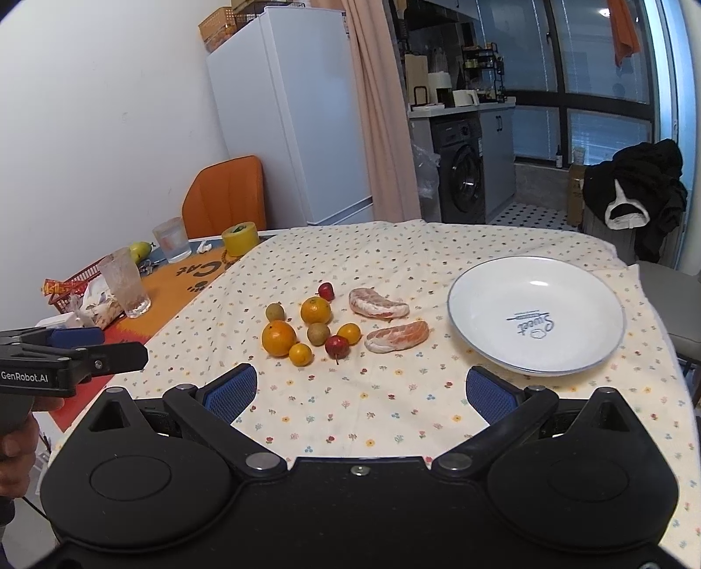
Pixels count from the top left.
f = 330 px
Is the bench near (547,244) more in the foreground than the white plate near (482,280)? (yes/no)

no

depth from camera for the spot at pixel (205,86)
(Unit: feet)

The camera is separated from the spot at pixel (205,86) by 3.8 feet.

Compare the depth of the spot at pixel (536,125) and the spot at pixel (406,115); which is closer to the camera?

In the depth comparison of the spot at pixel (536,125) and the spot at pixel (406,115), the closer one is the spot at pixel (406,115).

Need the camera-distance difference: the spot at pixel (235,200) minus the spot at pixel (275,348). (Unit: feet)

The range offset of the spot at pixel (235,200) beyond the spot at pixel (275,348) is 2.8 feet.

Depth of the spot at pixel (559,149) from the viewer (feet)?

Relative to the camera, the spot at pixel (559,149) sits at a depth of 7.0 feet.

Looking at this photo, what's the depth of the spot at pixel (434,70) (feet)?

The spot at pixel (434,70) sits 7.0 feet from the camera.

